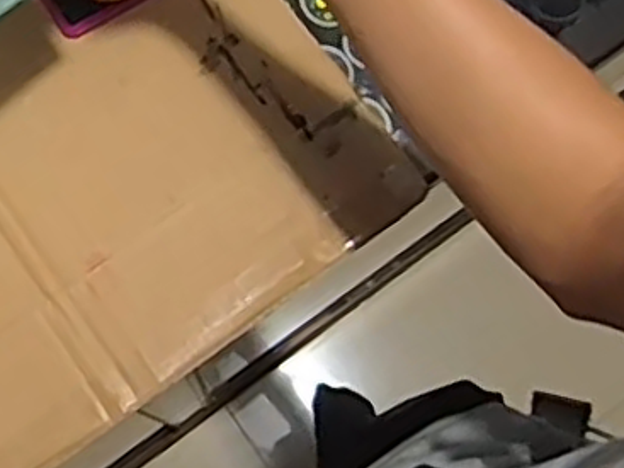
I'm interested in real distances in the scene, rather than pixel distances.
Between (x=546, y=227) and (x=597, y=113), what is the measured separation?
0.181 ft

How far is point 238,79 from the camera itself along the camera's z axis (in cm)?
64.8

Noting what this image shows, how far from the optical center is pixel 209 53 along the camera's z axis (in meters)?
0.650

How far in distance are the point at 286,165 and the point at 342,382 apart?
3.001ft

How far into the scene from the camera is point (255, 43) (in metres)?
0.656

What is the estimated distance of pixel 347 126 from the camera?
2.113ft

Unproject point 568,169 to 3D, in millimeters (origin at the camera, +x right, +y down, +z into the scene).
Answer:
(112, -29, 436)

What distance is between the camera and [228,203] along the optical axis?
2.073 feet

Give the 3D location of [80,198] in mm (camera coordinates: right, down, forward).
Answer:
(-148, -23, 622)

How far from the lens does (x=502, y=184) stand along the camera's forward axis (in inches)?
17.64

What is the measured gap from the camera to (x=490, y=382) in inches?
57.44

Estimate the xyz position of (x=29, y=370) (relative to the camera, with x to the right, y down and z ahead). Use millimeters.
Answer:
(-172, 82, 599)

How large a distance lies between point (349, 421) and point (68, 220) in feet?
3.138

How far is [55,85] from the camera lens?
0.636m

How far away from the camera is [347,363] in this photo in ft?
4.966

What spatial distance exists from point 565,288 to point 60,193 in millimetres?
325

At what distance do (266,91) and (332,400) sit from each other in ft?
3.076
